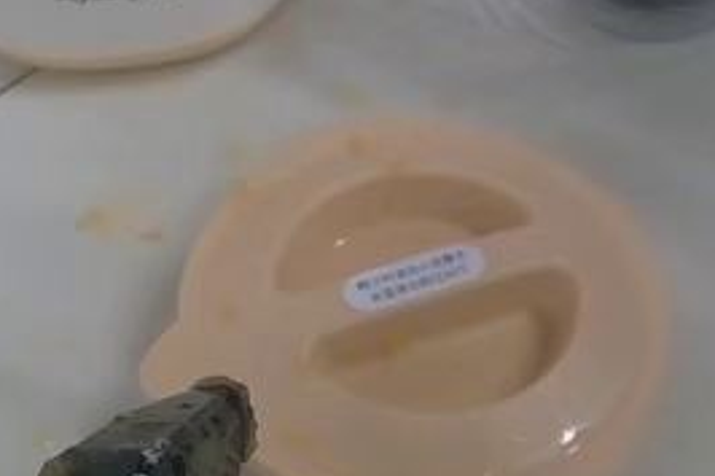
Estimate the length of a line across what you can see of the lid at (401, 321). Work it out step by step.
Physical span ≈ 13.2 cm
Edges: (204, 234), (646, 429)
Span in pixels = √((646 - 204)² + (429 - 234)²) = 483 px
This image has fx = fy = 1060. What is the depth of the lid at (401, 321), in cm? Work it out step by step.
Depth = focal length × physical span / span in pixels = 1060 × 13.2 / 483 = 29.0 cm
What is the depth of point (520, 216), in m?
0.307
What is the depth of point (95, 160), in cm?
34.1
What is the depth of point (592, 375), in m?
0.274
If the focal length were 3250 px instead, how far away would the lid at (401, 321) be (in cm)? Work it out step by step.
Depth = focal length × physical span / span in pixels = 3250 × 13.2 / 483 = 88.8 cm
